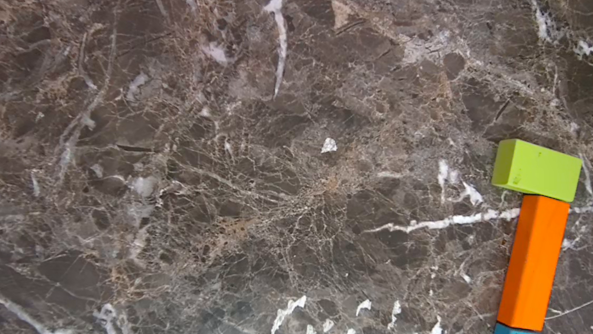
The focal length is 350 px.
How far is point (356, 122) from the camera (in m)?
0.22
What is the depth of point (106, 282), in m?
0.20
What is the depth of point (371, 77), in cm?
22.4
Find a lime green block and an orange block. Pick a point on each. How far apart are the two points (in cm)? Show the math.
Lime green block: at (536, 170), depth ≈ 24.6 cm
Orange block: at (543, 211), depth ≈ 25.0 cm
Gap across the image ≈ 2.8 cm
Depth gap = 25.0 − 24.6 = 0.4 cm
Total distance = √(gap across the image² + depth gap²) = √(2.8² + 0.4²) = 2.8 cm
